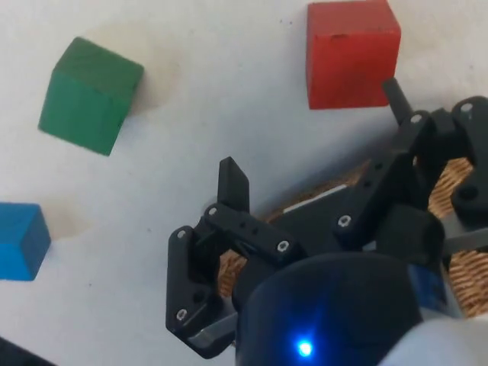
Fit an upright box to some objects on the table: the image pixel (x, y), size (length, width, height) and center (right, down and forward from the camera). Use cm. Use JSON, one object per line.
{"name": "green cube", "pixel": [92, 88], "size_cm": [4.9, 4.9, 5.1], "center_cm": [-10.2, -6.1, 32.1]}

